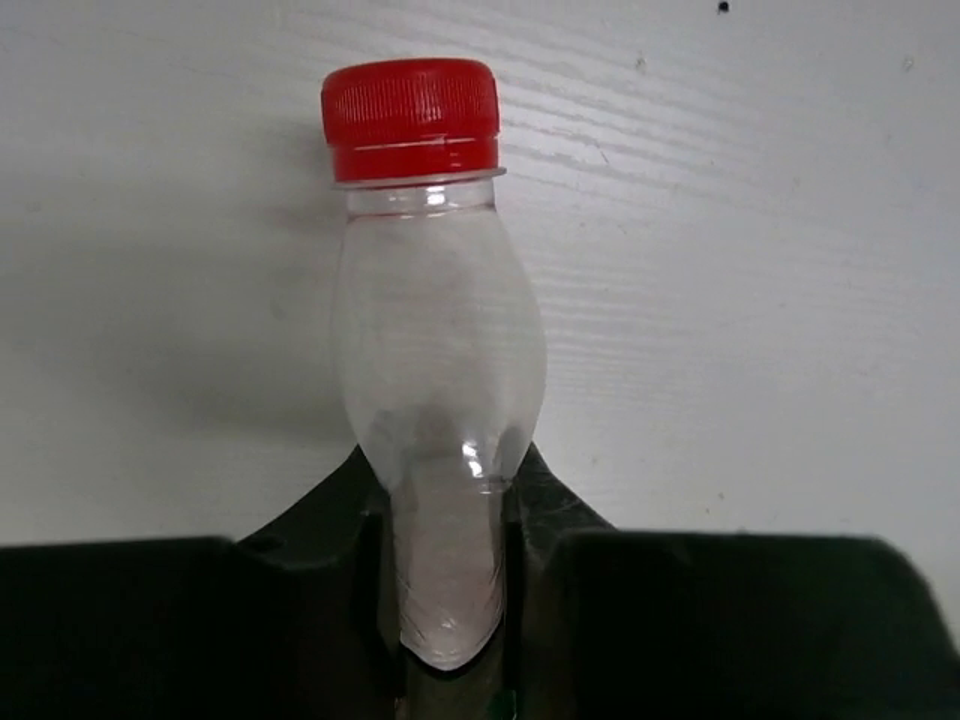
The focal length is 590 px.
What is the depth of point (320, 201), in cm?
14.3
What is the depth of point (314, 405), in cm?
15.7
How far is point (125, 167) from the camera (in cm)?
13.2
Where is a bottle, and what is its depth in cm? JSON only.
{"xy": [438, 330], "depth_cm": 10.1}
